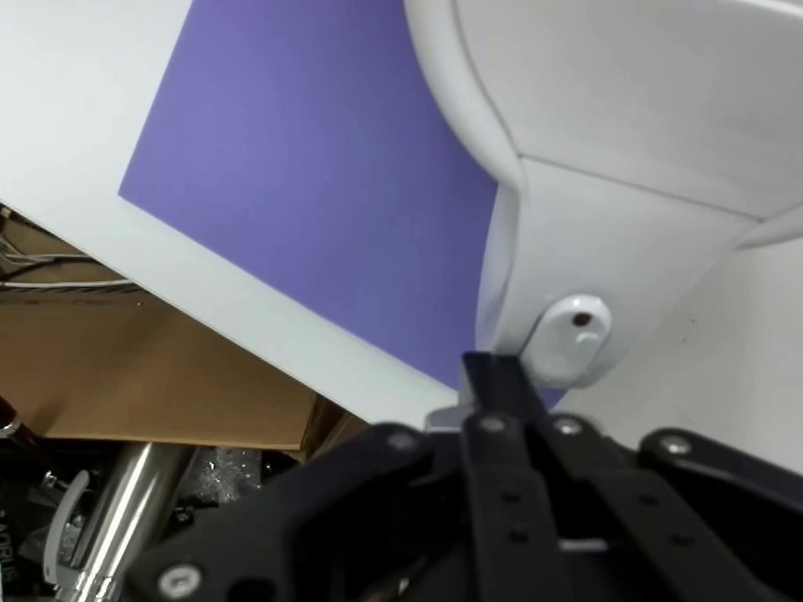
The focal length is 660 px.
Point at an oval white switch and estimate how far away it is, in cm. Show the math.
Pixel: (571, 333)
Edges: (534, 326), (598, 354)
Apparent size = sqrt((598 - 534)**2 + (354 - 326)**2) = 70 px
Physical size ~ 1.8 cm
Distance from the camera = focal length * physical size / apparent size = 660 * 1.8 / 70 = 17.0 cm
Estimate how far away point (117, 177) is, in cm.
33.6
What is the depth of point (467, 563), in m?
0.09
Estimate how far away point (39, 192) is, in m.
0.35
